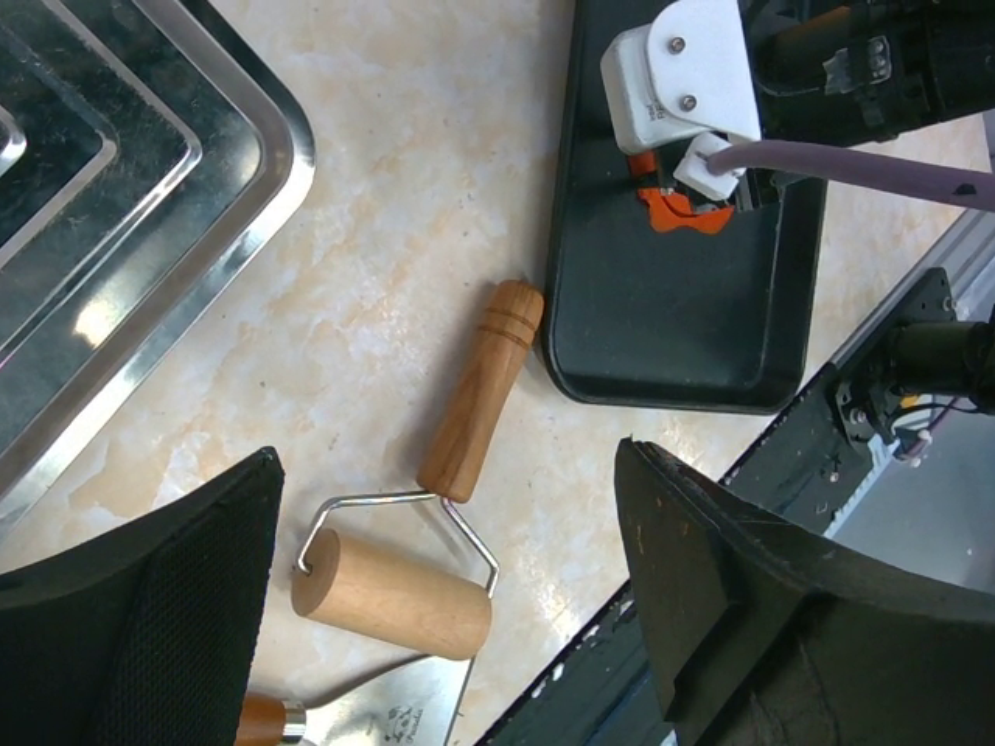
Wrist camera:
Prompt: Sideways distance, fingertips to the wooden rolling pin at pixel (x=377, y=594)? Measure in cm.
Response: Approximately 3.7cm left.

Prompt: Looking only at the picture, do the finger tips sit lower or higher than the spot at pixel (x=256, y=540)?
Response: In the picture, the finger tips appear higher than the spot at pixel (x=256, y=540).

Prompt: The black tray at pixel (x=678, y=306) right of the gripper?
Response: Yes.

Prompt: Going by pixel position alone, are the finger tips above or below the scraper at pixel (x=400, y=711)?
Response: The finger tips appear above the scraper at pixel (x=400, y=711) in the image.

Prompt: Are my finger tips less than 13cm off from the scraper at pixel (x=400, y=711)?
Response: No.

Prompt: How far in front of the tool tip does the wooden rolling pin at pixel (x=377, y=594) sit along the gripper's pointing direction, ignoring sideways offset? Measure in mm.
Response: About 36mm.

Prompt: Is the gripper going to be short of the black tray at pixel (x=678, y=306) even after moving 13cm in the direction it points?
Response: Yes.

